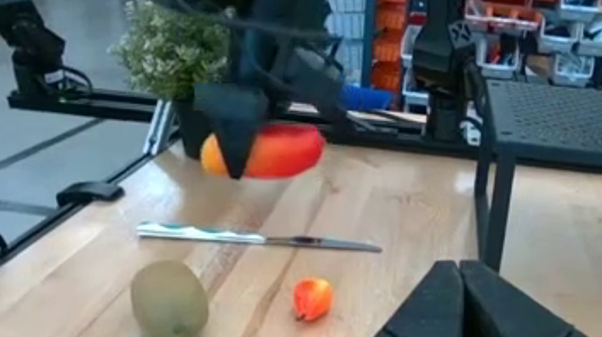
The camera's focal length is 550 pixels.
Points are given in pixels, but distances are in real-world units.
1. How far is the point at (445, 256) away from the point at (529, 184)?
About 227 mm
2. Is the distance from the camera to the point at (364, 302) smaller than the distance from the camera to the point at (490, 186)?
Yes
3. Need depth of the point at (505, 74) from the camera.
About 2152 mm
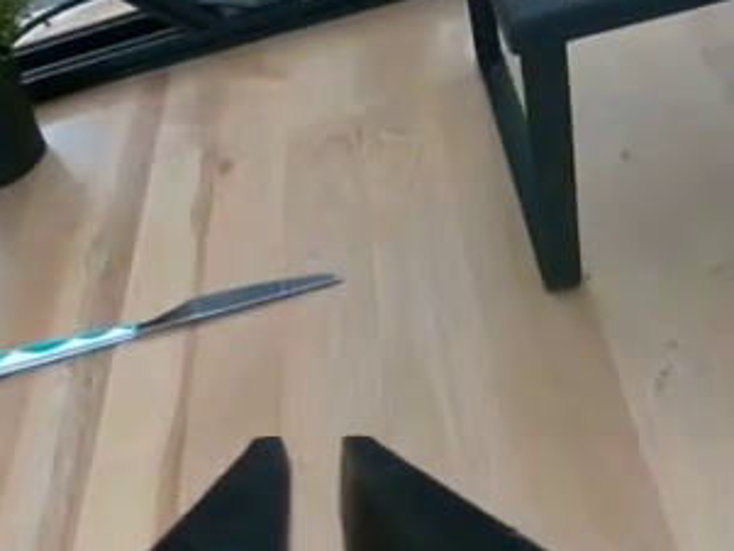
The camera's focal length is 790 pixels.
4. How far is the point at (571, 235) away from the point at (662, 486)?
About 108 mm
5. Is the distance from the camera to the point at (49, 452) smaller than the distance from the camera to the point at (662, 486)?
No
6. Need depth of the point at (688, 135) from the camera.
About 427 mm
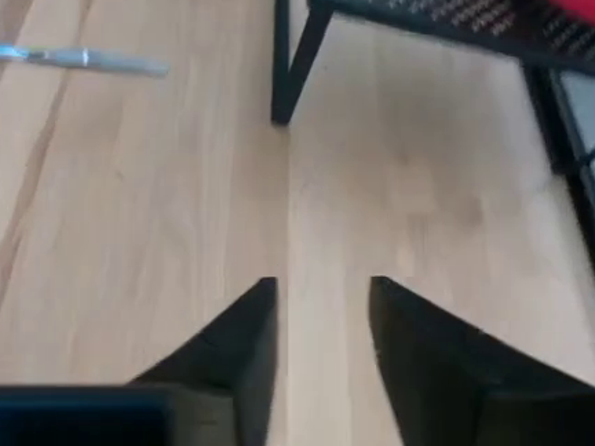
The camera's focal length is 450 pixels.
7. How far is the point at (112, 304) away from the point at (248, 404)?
About 254 mm
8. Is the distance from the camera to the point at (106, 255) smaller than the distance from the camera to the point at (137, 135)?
Yes
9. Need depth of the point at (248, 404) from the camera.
About 65 mm
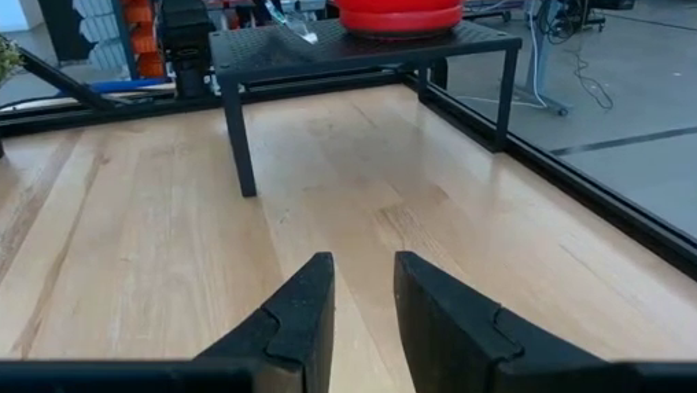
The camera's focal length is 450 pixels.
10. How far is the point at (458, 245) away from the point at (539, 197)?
About 125 mm
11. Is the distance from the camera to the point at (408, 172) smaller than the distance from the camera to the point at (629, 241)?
No
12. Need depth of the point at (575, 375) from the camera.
About 43 mm
